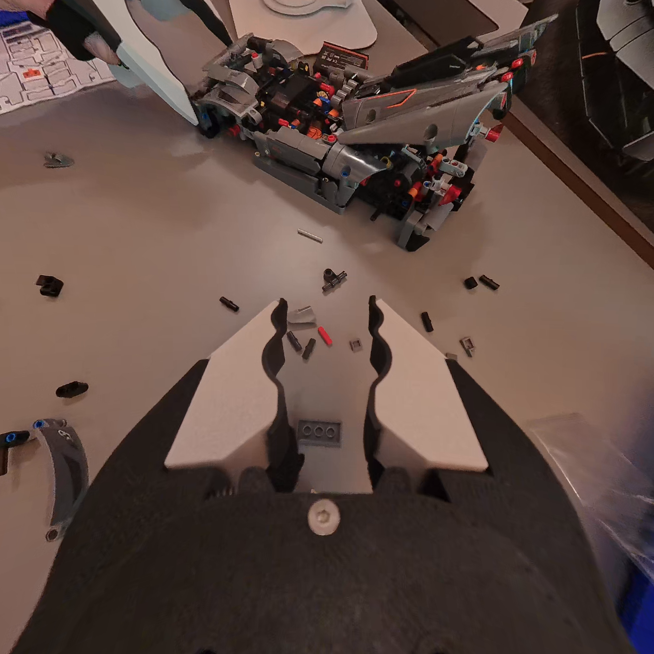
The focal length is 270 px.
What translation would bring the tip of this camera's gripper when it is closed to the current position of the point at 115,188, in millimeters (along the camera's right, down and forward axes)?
(-197, -114, 103)

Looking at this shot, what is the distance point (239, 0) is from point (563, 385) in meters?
0.566

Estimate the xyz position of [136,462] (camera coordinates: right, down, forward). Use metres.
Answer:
(-0.043, 0.030, 0.062)

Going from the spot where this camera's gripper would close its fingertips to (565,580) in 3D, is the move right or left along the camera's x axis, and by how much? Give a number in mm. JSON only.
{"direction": "right", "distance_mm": 39}

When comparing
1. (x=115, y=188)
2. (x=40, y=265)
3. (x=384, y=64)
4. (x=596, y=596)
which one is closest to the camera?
(x=596, y=596)

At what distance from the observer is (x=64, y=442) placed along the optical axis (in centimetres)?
17.2

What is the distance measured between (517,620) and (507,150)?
37.2cm

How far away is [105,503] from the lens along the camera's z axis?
54mm

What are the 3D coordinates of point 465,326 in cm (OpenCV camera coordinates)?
(11.1, 0.0, 22.0)

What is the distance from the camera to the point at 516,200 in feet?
0.867

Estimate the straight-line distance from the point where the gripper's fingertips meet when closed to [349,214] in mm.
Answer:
137

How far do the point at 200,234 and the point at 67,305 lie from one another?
116 mm

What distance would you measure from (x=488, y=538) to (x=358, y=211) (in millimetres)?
253

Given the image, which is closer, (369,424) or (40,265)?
(369,424)

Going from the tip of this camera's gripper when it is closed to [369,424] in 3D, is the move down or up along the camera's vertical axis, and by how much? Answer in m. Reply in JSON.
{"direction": "down", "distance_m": 0.044}

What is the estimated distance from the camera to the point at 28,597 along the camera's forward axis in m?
0.157

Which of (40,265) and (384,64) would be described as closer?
(40,265)

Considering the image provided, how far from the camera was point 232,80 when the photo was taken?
0.770 ft

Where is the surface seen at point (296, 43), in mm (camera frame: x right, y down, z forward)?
(-36, -339, 328)

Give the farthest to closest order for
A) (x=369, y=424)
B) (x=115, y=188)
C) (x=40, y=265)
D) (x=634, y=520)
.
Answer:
(x=115, y=188) > (x=40, y=265) > (x=634, y=520) > (x=369, y=424)

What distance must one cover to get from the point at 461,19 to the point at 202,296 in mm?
490

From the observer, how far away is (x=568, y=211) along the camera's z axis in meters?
0.262

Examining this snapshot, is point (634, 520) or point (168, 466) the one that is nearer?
point (168, 466)

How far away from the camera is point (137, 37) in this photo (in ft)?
0.680

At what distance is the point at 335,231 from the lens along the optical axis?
24.7 centimetres

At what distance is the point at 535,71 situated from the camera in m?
0.288

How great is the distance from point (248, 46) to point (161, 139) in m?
0.122
